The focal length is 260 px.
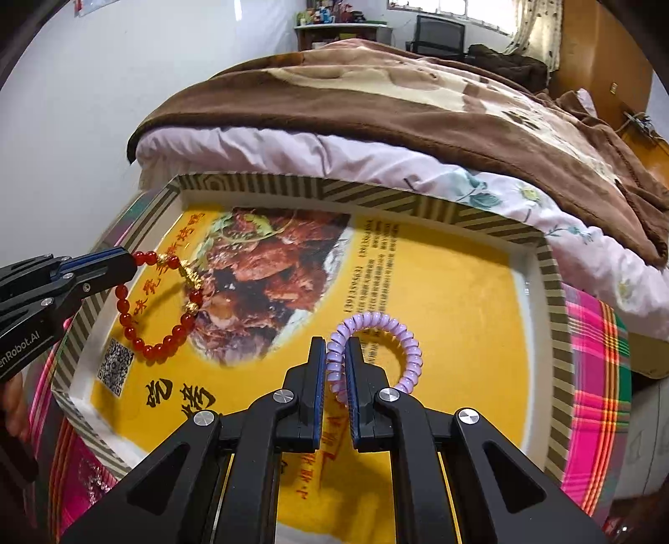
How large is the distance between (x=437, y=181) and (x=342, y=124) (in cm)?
19.1

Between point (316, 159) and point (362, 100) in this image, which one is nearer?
point (316, 159)

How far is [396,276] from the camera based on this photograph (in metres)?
0.17

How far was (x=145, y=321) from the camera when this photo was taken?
15.4cm

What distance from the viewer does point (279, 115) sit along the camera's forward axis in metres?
0.40

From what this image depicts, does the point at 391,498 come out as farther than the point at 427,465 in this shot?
Yes

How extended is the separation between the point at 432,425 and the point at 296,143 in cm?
41.8

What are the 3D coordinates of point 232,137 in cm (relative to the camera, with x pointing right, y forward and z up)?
(-18.2, 39.1, 26.1)

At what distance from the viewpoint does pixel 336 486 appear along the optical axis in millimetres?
100

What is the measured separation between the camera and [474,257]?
0.17 metres

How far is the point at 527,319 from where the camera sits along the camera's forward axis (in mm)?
143

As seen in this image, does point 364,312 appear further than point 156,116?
No

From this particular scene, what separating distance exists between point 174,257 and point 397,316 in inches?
6.15

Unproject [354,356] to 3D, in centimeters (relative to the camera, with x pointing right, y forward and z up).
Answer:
(0.9, 10.2, -3.1)

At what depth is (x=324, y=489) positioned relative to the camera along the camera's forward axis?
9.9 centimetres

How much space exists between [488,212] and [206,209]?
24.0 cm

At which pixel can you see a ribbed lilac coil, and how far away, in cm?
(402, 339), 13.3 cm

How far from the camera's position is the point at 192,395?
0.13 m

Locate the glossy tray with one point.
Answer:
[555,293]
